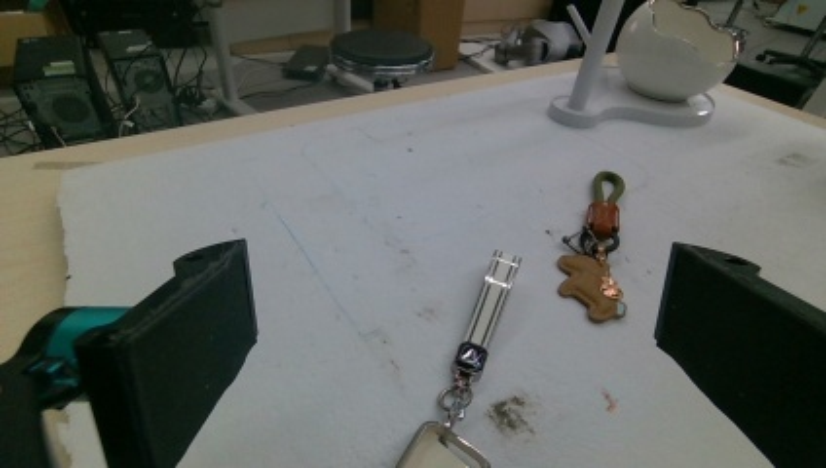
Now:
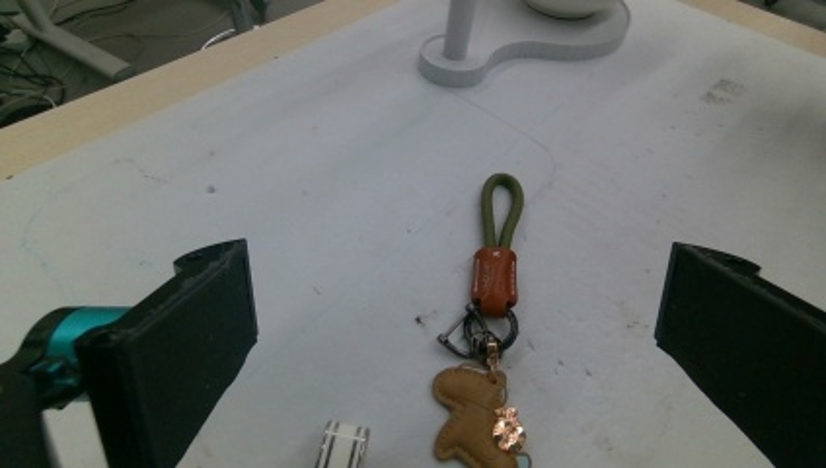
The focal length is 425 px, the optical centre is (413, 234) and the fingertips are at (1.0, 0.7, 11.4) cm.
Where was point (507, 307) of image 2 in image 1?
[612, 231]
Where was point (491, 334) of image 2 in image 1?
[600, 243]
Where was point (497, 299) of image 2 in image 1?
[605, 226]
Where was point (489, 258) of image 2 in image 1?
[600, 206]
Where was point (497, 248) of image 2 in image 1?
[605, 202]
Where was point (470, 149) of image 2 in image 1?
[585, 159]
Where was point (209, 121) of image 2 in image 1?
[406, 119]
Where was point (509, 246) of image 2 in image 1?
[614, 203]
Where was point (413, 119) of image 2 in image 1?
[544, 138]
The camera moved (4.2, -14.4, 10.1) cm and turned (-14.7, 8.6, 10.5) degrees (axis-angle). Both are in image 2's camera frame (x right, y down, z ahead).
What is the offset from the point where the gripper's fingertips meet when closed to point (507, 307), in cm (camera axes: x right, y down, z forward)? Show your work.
Match in image 1: (612, 231)
Lens distortion: small
Without the rotation = (612, 231) rotated by (14.7, -8.6, -10.5) degrees = (532, 92)
Disparity in y = 92 − 307 = -215 px
Pixels from centre = 92 − 234 = -142 px
Depth = (focal length × move down − pixels from centre × move ahead) / disparity = (425 × (-14.4) − (-142) × 10.1) / (-215) = (-6120 − (-1434.2)) / (-215) = -4685.8 / (-215) = 21.8 cm
Right of the camera = (x − centre x) × depth / focal length = (507 − 413) × 21.8 / 425 = 4.8 cm
Down from the camera = (y − centre y) × depth / focal length = (307 − 234) × 21.8 / 425 = 3.7 cm
From the fingertips = (right, down, depth) − fingertips = (4.8, 3.7, 21.8) − (1.0, 0.7, 11.4) = (3.8, 3.0, 10.4) cm
Between the fingers? no
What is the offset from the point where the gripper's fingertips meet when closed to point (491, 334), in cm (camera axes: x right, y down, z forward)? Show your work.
Match in image 1: (600, 243)
Lens distortion: small
Without the rotation = (600, 243) rotated by (14.7, -8.6, -10.5) degrees = (522, 106)
Disparity in y = 106 − 334 = -228 px
Pixels from centre = 106 − 234 = -128 px
Depth = (focal length × move down − pixels from centre × move ahead) / disparity = (425 × (-14.4) − (-128) × 10.1) / (-228) = (-6120 − (-1292.8)) / (-228) = -4827.2 / (-228) = 21.2 cm
Right of the camera = (x − centre x) × depth / focal length = (491 − 413) × 21.2 / 425 = 3.9 cm
Down from the camera = (y − centre y) × depth / focal length = (334 − 234) × 21.2 / 425 = 5.0 cm
From the fingertips = (right, down, depth) − fingertips = (3.9, 5.0, 21.2) − (1.0, 0.7, 11.4) = (2.9, 4.3, 9.8) cm
Between the fingers? no
